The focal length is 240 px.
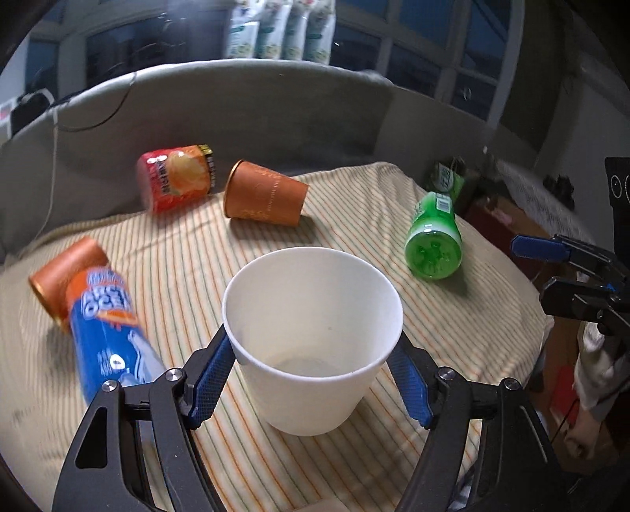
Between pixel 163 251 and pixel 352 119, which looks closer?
pixel 163 251

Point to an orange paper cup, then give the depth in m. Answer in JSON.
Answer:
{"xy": [264, 194], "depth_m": 0.247}

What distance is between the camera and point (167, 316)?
0.18 m

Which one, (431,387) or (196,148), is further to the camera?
(196,148)

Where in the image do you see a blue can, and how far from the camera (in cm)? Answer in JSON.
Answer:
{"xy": [110, 331], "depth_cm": 10.7}

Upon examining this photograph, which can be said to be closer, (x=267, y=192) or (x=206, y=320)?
(x=206, y=320)

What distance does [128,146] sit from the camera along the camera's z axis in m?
0.25

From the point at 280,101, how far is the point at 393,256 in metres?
0.30

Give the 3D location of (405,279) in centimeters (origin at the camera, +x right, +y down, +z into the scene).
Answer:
(10.3, 1.8, 24.9)

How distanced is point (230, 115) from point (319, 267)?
0.32 metres

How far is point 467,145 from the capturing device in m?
0.68

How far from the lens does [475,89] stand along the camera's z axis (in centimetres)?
118.4

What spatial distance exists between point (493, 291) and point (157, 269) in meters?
0.40

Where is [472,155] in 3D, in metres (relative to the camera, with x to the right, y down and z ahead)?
(0.643, -0.426, 0.740)

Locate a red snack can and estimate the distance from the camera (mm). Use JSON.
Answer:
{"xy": [175, 182], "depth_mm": 253}

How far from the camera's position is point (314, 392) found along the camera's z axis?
3.04 inches

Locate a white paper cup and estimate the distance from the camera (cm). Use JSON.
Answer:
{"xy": [310, 338], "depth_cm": 14.8}

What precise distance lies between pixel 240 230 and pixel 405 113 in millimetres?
483

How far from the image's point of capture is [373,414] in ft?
0.49

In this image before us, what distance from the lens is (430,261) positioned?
9.36 inches

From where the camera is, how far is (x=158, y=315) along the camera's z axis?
0.599 feet
